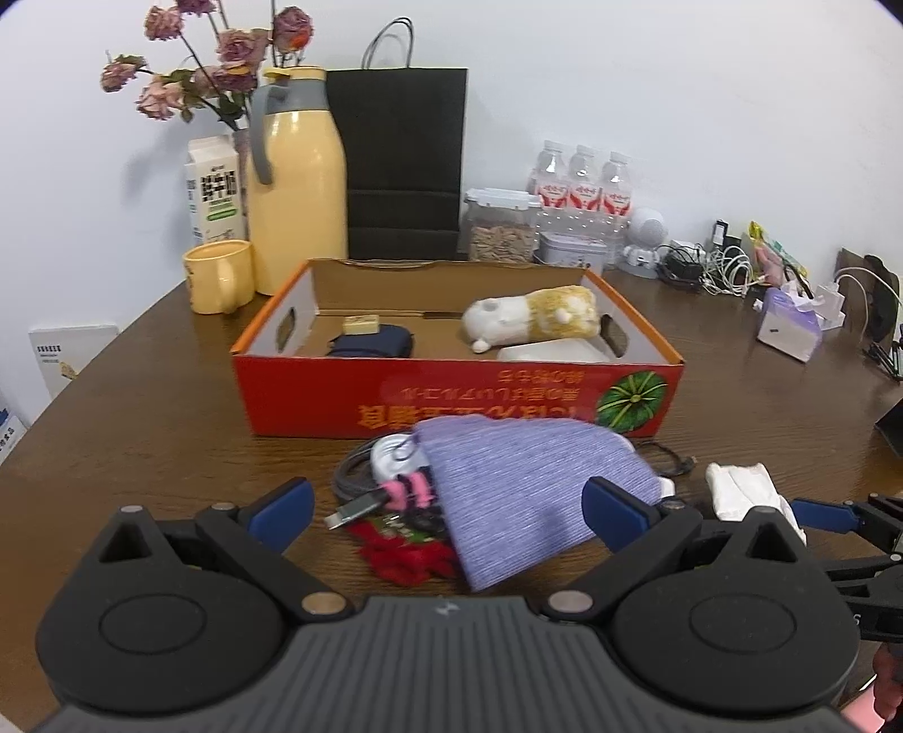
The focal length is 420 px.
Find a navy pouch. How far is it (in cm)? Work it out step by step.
Position in the image: (393, 342)
Edges: (332, 341), (412, 341)
Apparent size = 412 - 332 = 80 px
Physical size ≈ 7.4 cm
Distance = focal length * physical size / apparent size = 420 * 7.4 / 80 = 38.9 cm
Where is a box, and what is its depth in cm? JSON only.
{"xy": [296, 390], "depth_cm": 27.3}
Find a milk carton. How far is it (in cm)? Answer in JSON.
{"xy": [211, 169], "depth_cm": 50.0}
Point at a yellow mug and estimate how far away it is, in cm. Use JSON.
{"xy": [220, 270], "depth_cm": 43.9}
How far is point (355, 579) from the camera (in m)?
0.206
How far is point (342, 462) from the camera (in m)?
0.264
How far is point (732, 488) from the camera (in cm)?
23.3
